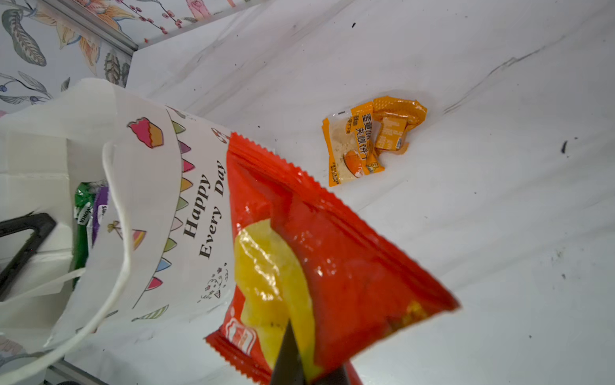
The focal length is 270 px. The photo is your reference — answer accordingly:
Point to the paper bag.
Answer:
(199,200)

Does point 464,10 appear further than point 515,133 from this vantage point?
Yes

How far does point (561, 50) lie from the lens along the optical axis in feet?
0.96

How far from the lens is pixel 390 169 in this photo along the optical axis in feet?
1.16

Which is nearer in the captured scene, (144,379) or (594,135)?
(594,135)

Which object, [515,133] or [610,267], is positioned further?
[515,133]

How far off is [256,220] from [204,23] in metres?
0.69

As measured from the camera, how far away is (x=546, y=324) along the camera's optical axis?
0.26 m

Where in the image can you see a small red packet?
(347, 266)

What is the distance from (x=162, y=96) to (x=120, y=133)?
1.685 feet

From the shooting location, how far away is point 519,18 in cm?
31.5

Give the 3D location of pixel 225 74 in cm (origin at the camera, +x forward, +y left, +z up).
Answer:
(52.7, 16.6, 22.4)

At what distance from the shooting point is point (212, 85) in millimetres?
539

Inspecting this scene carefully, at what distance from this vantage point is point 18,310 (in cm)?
23.3

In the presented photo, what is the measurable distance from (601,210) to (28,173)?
1.821ft

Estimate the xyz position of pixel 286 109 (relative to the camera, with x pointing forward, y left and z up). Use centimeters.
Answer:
(44.5, 3.6, 13.3)

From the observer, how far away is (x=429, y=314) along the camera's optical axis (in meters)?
0.07

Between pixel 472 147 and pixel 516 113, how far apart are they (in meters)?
0.06

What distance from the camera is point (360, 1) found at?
1.374 feet
